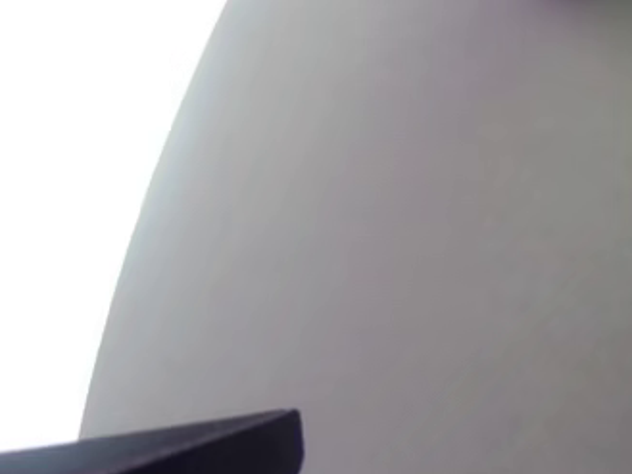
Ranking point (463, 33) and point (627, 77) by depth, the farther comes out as point (463, 33).
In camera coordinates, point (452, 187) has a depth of 33 cm.
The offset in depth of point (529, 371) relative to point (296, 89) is -18 cm.
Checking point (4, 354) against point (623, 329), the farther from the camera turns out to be point (4, 354).
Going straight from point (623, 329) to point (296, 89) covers 28 cm.
